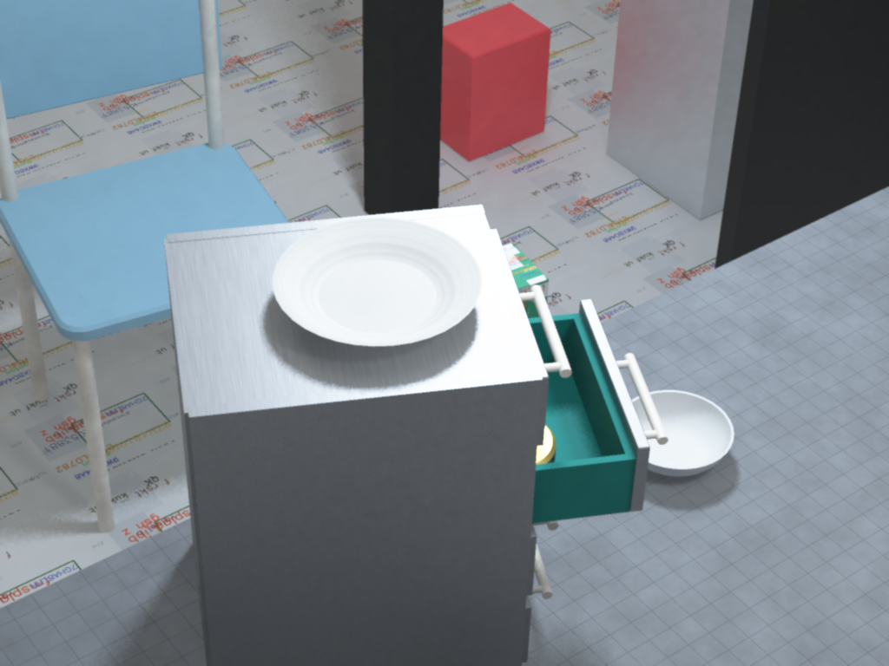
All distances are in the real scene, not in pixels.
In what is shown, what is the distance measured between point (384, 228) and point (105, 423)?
5.859 feet

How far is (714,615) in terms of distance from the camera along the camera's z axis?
1.95 metres

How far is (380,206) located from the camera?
3868mm

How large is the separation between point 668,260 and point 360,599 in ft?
7.22

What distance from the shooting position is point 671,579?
6.509 ft

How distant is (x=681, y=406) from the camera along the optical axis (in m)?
2.17

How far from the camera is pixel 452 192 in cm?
400.1

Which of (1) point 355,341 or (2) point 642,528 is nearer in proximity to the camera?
(1) point 355,341

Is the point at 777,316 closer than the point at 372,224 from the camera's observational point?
No

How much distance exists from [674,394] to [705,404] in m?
0.04

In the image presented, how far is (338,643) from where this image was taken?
176.9 cm

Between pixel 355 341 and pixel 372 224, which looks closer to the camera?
pixel 355 341

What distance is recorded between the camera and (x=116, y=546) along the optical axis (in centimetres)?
316.4

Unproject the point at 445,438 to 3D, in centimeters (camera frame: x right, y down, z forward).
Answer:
(0.1, 9.3, 162.3)

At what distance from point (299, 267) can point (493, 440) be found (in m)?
0.24

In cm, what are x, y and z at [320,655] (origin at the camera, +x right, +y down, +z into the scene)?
(-12.0, 31.2, 177.5)

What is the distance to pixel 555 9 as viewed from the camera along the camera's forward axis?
4627 mm

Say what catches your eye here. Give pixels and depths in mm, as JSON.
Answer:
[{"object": "plate", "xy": [377, 281], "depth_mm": 1696}]
